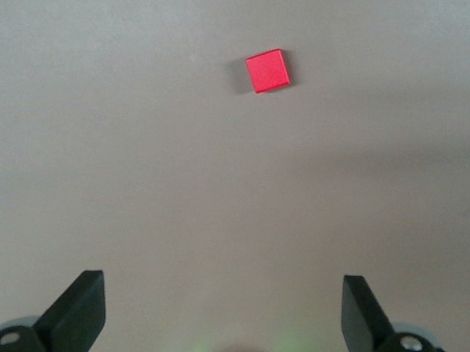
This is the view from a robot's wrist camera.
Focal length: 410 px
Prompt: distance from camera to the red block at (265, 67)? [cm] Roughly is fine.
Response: The camera is separated from the red block at (265, 67) by 55cm.

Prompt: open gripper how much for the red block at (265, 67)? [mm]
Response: The real width of the red block at (265, 67) is roughly 48mm.

